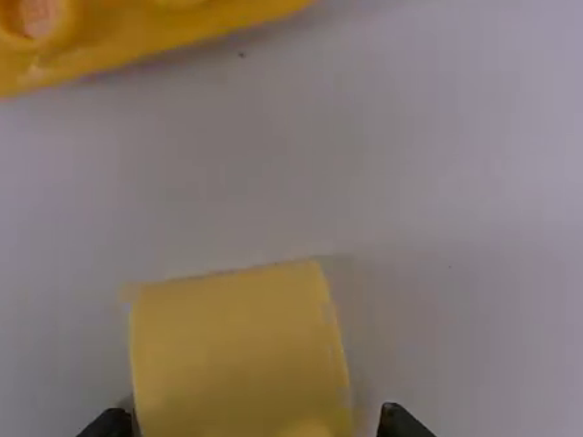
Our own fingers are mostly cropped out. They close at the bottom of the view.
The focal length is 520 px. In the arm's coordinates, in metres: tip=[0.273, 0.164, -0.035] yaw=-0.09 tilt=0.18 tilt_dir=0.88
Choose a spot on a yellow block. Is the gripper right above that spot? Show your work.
Yellow block: at (242, 350)
Going straight down, the gripper lands at: (253, 435)
Offset right in the picture ≈ -0.002 m
Offset up in the picture ≈ 0.023 m
Picture right, in the arm's axes = (cos(yaw), sin(yaw)) = (cos(-0.09), sin(-0.09)) = (0.996, -0.090)
Picture up, in the arm's axes = (-sin(yaw), cos(yaw)) = (0.090, 0.996)
Move = offset right × picture right + offset up × picture up = -0.002 × (0.996, -0.090) + 0.023 × (0.090, 0.996) = (0.000, 0.023) m
New position = tip + move = (0.273, 0.164) + (0.000, 0.023) = (0.273, 0.187) m
Distance to move = √(0.000² + 0.023²) = 0.023 m
Lined up (within 0.02 m)? 0.023 ≥ 0.02, so no
